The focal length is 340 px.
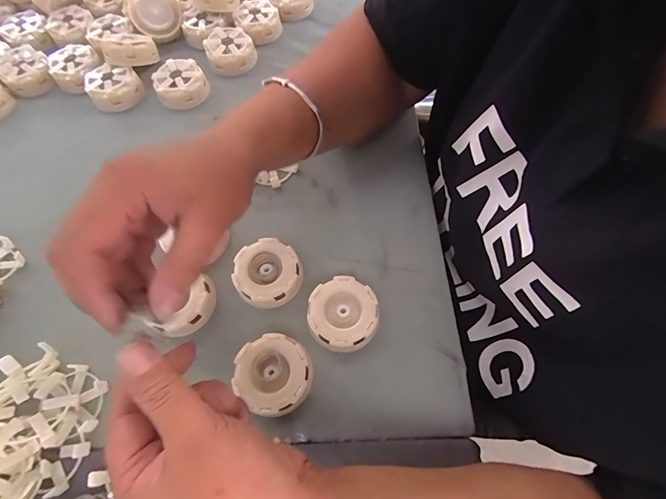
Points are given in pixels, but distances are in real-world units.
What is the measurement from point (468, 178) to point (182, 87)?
1.123ft

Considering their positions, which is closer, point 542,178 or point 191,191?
point 191,191

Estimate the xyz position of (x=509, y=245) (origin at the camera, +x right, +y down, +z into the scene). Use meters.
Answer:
(0.131, -0.003, 0.254)

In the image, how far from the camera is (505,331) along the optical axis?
0.311 meters

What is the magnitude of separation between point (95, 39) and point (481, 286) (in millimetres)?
546

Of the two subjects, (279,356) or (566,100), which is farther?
(279,356)

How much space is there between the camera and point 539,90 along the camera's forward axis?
0.220m

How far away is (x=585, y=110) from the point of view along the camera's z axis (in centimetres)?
20.4

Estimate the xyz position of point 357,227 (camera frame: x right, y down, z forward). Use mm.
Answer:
(25, -23, 351)

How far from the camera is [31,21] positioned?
0.453 metres

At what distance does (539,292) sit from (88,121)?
0.510 metres

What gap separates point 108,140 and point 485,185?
411mm

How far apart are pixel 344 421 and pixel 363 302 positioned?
97 mm

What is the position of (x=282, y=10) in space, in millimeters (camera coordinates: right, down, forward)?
(-69, -326, 468)

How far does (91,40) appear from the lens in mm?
441

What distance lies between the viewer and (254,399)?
0.872ft

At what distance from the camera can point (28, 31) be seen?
0.451m

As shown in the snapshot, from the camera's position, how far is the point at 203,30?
0.442 m

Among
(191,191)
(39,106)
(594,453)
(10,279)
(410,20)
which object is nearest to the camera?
(191,191)

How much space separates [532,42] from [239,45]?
0.351 meters

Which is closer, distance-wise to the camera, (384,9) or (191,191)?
(191,191)

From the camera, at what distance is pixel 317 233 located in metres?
0.352

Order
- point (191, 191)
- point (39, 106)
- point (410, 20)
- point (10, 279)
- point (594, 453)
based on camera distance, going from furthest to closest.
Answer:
point (39, 106), point (10, 279), point (410, 20), point (594, 453), point (191, 191)
